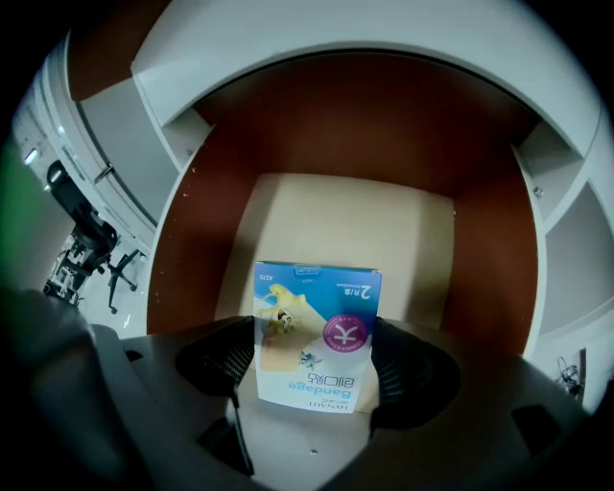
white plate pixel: can't see any white plate
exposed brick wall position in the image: exposed brick wall not visible
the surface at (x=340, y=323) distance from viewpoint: 8.4 cm
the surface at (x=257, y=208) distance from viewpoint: 21.5 cm
